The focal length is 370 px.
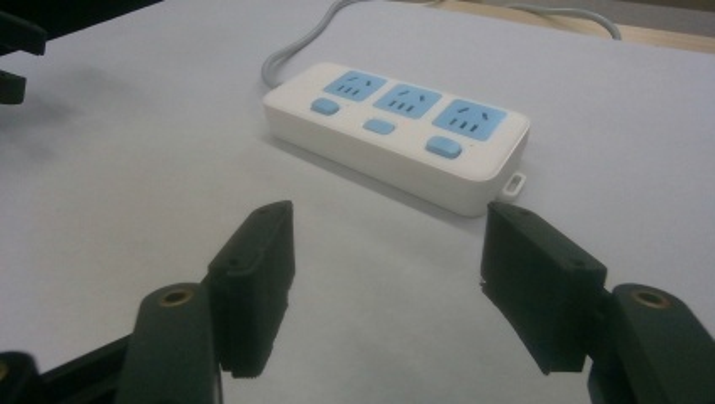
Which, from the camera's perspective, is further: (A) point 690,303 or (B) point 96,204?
(B) point 96,204

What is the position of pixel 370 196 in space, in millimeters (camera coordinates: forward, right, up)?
(219, 8, 3)

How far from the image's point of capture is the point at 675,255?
0.579 feet

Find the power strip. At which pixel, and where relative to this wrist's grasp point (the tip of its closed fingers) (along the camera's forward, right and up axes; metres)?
[397,133], offset (0.100, 0.014, 0.046)

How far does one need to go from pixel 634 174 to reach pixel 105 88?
0.436 meters

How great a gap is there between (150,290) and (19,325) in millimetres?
61

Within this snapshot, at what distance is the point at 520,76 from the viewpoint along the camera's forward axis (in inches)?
12.01

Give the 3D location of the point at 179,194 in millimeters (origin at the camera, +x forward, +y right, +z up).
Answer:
(233, -113, 5)

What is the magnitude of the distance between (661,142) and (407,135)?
6.64 inches

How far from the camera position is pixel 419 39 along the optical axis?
372 mm

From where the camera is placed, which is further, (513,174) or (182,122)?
(182,122)

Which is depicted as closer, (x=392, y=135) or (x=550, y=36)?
(x=392, y=135)

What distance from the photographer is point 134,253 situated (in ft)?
0.664

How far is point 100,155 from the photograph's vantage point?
27.1cm

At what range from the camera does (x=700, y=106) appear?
0.256 m

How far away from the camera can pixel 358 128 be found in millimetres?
218

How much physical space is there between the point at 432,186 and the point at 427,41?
228 millimetres

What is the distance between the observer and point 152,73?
0.363 m
